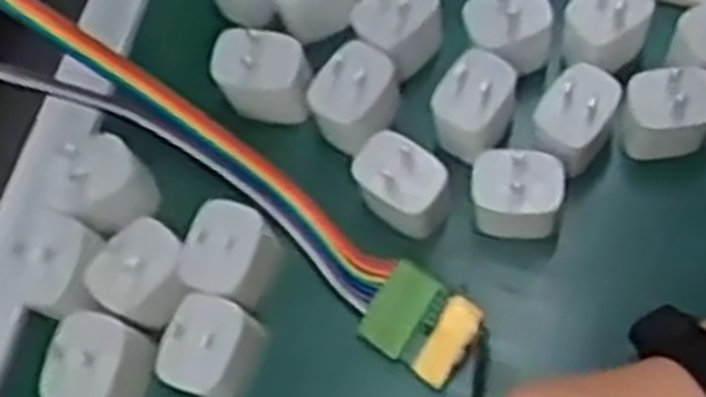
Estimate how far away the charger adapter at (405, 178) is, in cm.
50.5
